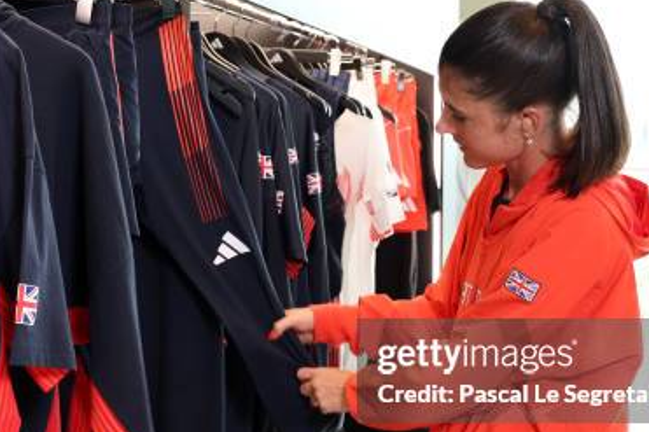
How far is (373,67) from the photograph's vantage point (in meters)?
3.05

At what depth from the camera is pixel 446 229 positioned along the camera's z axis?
3888 millimetres

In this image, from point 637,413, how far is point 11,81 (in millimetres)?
5254

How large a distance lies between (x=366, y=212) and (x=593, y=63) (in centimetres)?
112

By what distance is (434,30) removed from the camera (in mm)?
3969

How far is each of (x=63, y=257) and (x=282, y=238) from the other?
0.64m

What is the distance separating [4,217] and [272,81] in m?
1.12

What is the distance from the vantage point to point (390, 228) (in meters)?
2.63

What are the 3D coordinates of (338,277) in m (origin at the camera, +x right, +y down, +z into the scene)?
(0.03, 0.15, 2.20)

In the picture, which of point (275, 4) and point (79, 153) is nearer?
point (79, 153)

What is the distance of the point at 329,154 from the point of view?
7.45 feet

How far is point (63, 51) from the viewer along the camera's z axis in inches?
45.4

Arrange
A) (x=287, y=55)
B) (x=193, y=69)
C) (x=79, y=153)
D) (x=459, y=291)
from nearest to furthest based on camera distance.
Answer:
1. (x=79, y=153)
2. (x=193, y=69)
3. (x=459, y=291)
4. (x=287, y=55)

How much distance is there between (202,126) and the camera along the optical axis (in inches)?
56.0

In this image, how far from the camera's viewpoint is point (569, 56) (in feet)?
5.11

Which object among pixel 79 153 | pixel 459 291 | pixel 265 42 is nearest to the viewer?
pixel 79 153

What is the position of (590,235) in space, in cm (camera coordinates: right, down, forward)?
(43, 3, 149)

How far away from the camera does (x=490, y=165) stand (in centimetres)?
170

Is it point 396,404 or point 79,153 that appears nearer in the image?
point 79,153

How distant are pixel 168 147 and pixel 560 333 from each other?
0.72 metres

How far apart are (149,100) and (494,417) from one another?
2.62 feet

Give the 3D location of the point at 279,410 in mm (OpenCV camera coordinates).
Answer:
(-82, 349, 1582)

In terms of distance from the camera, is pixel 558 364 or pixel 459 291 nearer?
pixel 558 364
